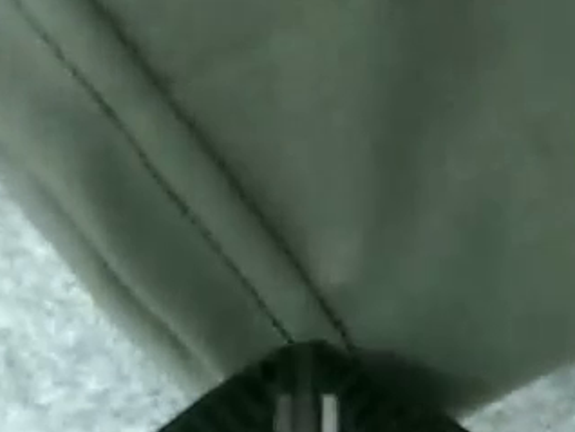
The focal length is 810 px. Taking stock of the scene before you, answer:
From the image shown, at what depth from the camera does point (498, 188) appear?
10.8cm

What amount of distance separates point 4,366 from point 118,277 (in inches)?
1.00

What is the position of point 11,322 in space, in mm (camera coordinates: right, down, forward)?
(-41, 16, 128)

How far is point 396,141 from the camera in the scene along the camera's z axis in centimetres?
10.8

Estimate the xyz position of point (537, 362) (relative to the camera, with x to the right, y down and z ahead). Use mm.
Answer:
(37, 22, 117)

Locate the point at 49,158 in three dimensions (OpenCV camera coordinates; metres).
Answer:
(-0.032, -0.008, 0.115)

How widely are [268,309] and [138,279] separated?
0.019 m

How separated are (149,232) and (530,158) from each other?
53mm

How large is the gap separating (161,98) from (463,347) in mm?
56

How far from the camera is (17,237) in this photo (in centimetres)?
12.2

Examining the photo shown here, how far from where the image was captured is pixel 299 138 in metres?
0.109

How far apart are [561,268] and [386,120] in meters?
0.033

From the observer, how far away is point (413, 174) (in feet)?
0.358

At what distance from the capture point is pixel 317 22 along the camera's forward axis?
108 mm

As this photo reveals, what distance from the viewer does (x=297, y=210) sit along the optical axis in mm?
113

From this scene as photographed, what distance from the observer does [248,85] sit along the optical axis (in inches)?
4.37

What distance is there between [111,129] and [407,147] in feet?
0.133

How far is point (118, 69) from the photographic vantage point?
4.38 inches
